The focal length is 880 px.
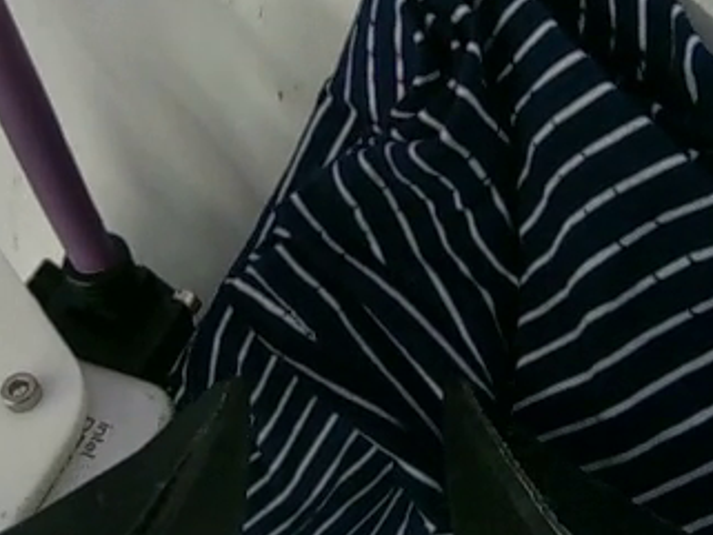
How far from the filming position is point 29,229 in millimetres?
351

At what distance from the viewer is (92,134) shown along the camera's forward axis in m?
0.282

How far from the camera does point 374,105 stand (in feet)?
0.494

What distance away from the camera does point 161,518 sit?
0.083m

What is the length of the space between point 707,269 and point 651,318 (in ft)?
0.037

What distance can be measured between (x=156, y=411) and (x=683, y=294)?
76mm

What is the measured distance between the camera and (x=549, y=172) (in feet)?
0.419

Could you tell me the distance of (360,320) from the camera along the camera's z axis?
162 millimetres

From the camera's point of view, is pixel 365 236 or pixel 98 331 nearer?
pixel 98 331

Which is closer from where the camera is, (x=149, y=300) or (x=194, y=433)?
(x=194, y=433)

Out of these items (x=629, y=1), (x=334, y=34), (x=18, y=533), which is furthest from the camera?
(x=334, y=34)

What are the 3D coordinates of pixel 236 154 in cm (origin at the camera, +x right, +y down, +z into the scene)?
(-3.1, -2.9, 22.3)

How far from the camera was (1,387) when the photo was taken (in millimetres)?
124

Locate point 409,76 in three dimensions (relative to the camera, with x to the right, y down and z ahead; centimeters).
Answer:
(0.8, -3.0, 13.7)

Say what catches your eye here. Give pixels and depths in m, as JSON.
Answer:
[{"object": "striped cloth", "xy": [625, 274], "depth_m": 0.123}]

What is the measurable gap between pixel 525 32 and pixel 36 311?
84mm

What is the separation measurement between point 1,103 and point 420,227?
0.229ft

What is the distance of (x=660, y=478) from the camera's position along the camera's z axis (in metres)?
0.129
